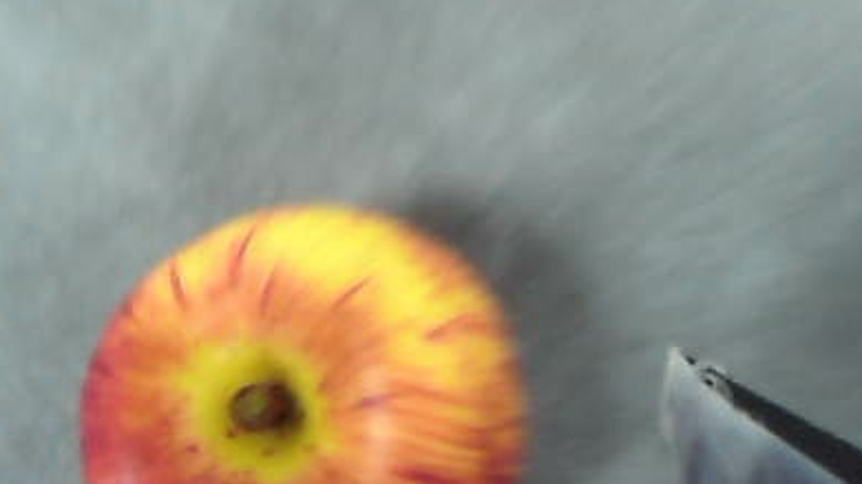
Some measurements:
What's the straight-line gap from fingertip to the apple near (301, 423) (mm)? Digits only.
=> 14
